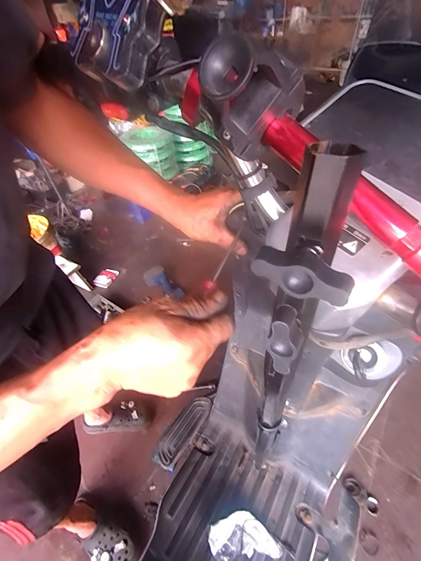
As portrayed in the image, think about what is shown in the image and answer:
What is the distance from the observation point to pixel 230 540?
0.567m

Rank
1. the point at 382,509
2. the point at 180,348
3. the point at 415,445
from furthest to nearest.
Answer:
the point at 415,445 → the point at 382,509 → the point at 180,348

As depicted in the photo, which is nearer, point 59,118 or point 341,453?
point 59,118

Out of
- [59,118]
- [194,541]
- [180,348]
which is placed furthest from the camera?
[194,541]

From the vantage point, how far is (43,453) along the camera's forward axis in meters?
0.516

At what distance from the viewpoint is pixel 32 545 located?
0.795 metres

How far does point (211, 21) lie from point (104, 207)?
1987 mm

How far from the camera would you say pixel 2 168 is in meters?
0.246

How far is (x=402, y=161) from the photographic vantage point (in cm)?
19.7

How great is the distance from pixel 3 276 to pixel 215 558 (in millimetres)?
639

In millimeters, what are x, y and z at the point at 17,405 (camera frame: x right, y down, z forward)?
(-137, 89, 198)

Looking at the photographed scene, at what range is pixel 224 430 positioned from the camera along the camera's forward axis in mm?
742

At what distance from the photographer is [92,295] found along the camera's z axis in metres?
1.571

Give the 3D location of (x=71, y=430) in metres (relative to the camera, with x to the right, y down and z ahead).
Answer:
(-0.332, 0.357, 0.664)

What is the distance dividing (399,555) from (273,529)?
1.583 ft

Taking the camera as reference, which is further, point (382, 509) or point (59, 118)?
point (382, 509)

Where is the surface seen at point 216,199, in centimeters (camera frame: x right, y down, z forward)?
(0.8, -10.1, 34.8)

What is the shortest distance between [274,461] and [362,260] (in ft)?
2.150

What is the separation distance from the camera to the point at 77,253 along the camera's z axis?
68.22 inches

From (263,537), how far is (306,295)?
702 millimetres

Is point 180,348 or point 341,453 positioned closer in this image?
point 180,348

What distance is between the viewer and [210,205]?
351 millimetres

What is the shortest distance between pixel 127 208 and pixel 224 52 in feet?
6.465
